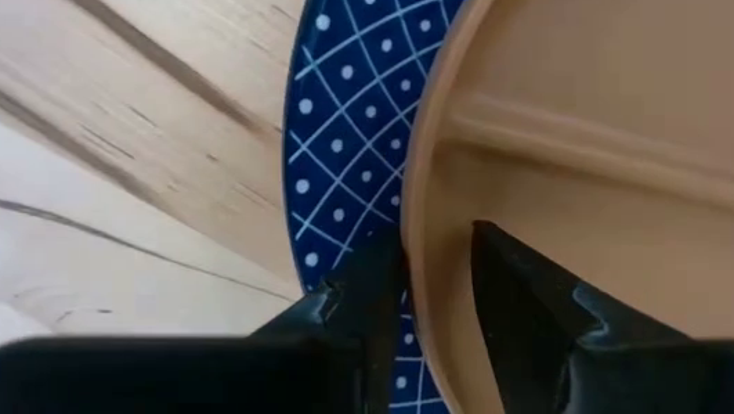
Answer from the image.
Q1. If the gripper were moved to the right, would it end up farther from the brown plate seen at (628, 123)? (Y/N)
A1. N

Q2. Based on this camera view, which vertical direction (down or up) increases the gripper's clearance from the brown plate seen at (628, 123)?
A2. down

